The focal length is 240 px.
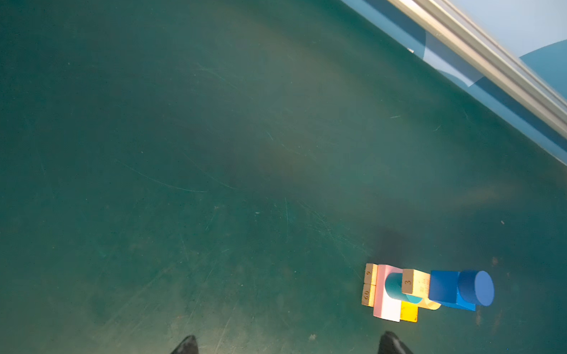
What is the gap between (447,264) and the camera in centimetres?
36.5

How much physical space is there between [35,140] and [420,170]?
0.473 metres

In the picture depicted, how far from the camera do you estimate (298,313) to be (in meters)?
0.263

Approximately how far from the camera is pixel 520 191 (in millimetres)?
479

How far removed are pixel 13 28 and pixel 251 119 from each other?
0.224 m

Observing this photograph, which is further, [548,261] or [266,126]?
[548,261]

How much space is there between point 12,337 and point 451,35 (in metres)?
0.580

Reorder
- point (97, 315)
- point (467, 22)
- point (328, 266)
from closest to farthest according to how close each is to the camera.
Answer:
1. point (97, 315)
2. point (328, 266)
3. point (467, 22)

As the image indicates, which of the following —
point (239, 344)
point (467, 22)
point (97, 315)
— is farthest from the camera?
point (467, 22)

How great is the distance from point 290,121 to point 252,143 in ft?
0.204

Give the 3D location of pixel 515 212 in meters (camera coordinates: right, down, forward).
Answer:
(0.456, 0.066, 0.457)

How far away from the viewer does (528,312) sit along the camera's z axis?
1.345ft

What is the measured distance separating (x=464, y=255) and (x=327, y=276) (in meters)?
0.263

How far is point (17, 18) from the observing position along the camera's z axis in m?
0.243

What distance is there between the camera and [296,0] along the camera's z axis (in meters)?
0.374

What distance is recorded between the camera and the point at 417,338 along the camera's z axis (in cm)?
31.3

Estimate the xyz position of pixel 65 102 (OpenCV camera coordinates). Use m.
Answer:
(-0.204, -0.064, 0.237)

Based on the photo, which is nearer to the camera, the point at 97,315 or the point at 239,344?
the point at 97,315

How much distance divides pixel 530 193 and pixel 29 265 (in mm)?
785

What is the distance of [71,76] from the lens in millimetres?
245

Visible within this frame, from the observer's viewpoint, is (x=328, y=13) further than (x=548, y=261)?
No

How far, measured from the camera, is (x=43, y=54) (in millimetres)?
242

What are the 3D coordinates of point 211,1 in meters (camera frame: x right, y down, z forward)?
(-0.090, -0.201, 0.322)
